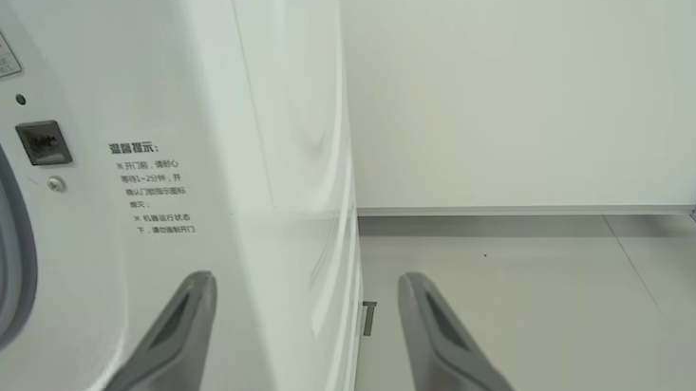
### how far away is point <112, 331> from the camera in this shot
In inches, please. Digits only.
10.7

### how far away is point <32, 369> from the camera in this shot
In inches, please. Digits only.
12.2

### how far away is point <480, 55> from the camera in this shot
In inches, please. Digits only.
32.4

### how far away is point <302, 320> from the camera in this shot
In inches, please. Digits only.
13.3

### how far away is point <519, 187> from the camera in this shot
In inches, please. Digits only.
35.9

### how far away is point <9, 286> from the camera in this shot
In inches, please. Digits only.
10.5

